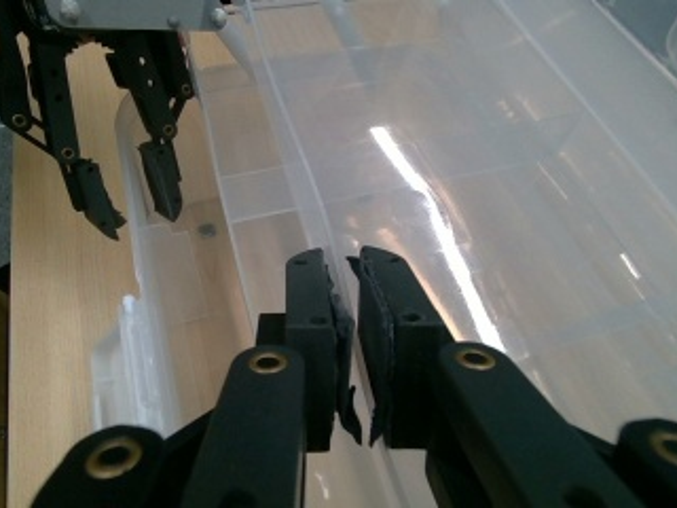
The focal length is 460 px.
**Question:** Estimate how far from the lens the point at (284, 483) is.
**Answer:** 4.8cm from the camera.

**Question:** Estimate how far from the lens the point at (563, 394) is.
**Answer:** 22.1cm from the camera.

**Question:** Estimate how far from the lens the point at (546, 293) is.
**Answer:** 23.4cm from the camera.

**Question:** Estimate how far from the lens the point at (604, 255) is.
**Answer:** 24.1cm from the camera.

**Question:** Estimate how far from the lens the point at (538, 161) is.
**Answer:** 25.5cm from the camera.

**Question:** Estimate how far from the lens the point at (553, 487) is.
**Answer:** 4.9cm from the camera.

